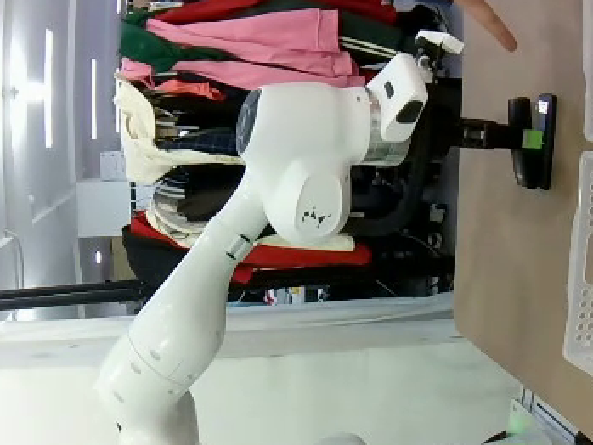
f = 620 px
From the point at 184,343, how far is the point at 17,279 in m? It comes to 3.80 m.
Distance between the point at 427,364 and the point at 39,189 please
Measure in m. 3.65 m or so.
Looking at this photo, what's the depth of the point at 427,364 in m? Maybe 2.03 m.
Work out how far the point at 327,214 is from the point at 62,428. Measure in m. They're about 1.61 m apart.
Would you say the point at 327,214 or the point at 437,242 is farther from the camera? I'd go with the point at 437,242.
